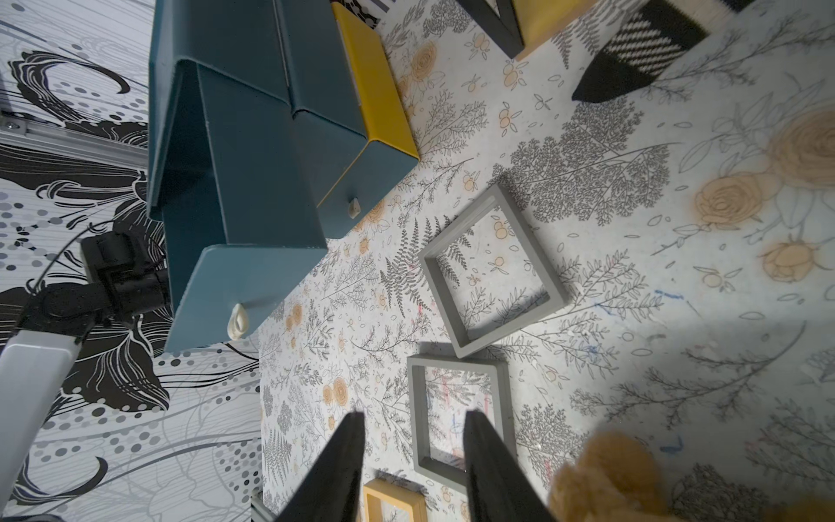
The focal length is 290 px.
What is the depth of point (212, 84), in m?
0.188
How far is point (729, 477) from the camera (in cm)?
16.5
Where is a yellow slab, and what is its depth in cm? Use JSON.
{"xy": [384, 116], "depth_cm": 31.5}
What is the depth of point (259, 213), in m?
0.172
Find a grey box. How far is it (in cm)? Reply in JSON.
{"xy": [494, 198], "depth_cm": 25.8}
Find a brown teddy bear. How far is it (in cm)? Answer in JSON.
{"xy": [607, 488], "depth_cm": 15.0}
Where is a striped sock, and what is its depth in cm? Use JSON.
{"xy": [662, 31], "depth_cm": 17.1}
